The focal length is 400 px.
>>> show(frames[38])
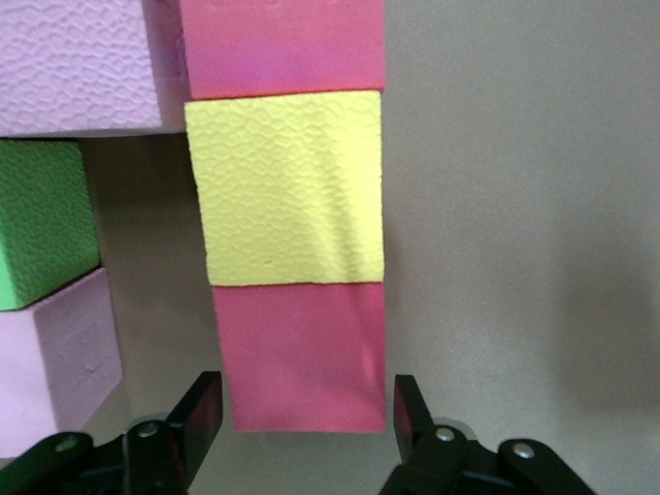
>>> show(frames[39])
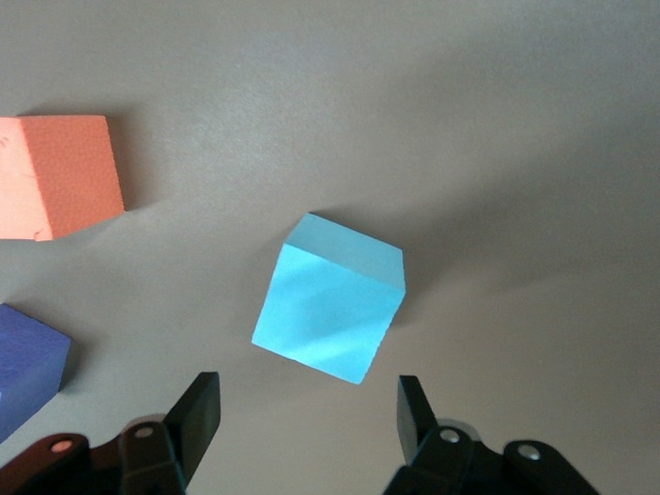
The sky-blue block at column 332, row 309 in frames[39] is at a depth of 8 inches.
